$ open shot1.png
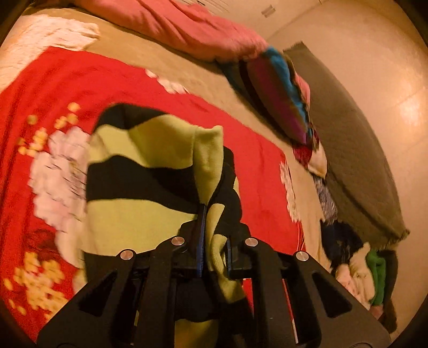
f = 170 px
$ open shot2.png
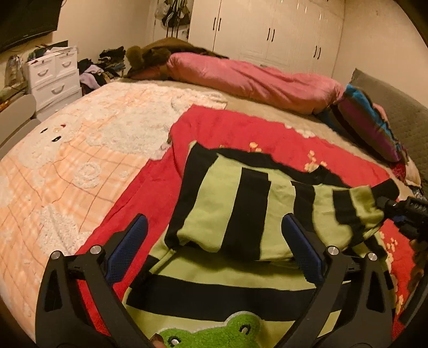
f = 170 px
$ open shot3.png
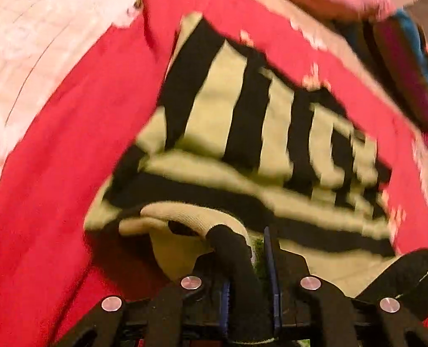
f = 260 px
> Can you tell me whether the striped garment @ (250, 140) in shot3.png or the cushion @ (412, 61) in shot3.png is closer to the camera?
striped garment
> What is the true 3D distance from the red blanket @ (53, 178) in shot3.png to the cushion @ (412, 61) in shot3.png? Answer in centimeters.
96.6
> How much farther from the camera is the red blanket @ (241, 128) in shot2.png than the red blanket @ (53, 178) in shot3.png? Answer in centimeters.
23.2
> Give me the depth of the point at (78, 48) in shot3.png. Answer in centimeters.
23.5
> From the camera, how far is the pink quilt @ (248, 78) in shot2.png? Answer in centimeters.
67.3
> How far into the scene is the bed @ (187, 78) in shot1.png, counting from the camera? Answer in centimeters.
45.5
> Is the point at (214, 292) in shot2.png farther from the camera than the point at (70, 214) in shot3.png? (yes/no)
no
